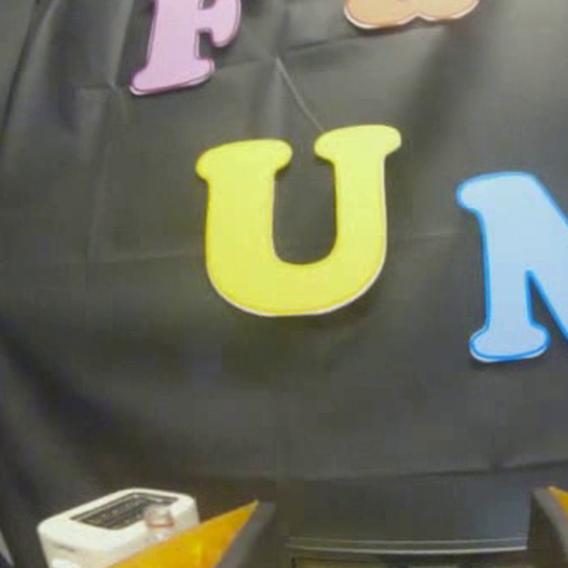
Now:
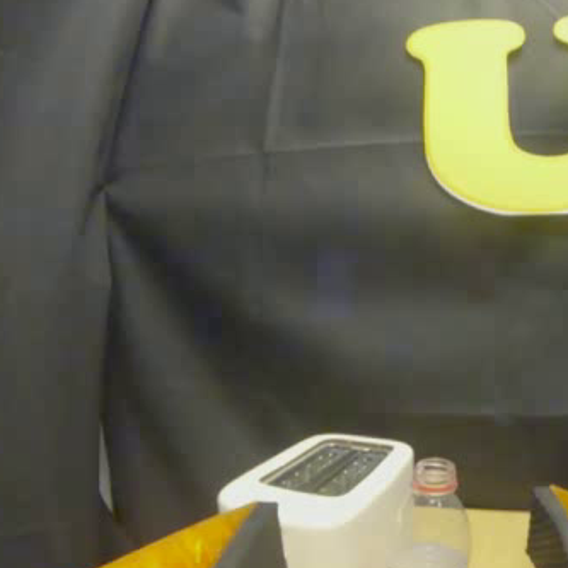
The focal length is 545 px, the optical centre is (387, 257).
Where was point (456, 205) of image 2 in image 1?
[231, 308]
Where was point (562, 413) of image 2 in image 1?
[331, 475]
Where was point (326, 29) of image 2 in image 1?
[140, 148]
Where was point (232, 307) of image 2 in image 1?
[71, 388]
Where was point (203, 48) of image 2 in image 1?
[44, 166]
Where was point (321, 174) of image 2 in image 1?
[129, 279]
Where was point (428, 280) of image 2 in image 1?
[212, 367]
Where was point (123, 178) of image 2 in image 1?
out of view
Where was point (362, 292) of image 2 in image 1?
[163, 377]
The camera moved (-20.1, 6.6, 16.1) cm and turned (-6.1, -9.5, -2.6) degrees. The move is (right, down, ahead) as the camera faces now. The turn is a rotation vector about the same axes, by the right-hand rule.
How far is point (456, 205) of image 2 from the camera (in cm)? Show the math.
Match in image 1: (231, 308)
Lens distortion: too large to triangulate
Estimated depth ≈ 71.1 cm
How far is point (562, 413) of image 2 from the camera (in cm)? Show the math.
Match in image 1: (331, 475)
Lens distortion: too large to triangulate
Estimated depth ≈ 67.5 cm
